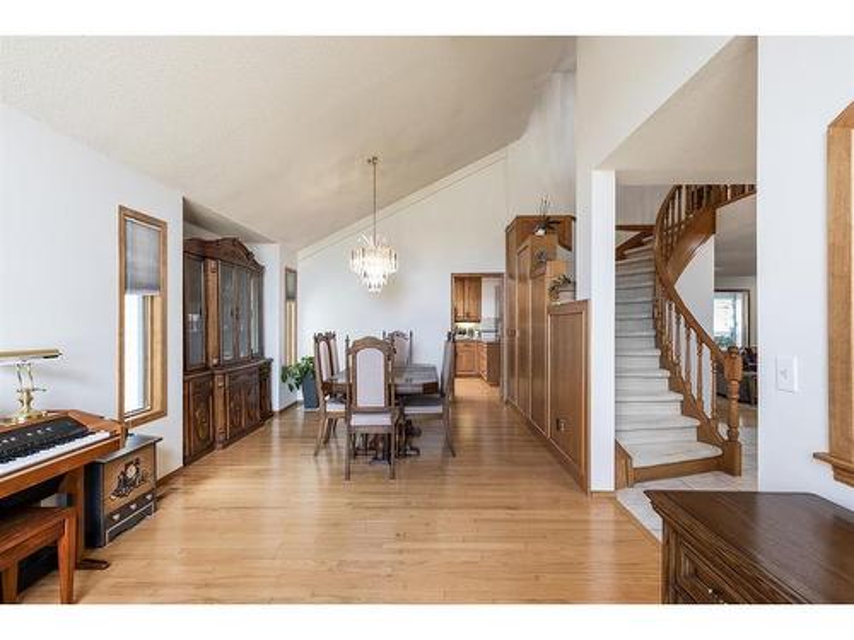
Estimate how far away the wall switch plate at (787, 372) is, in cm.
147.5
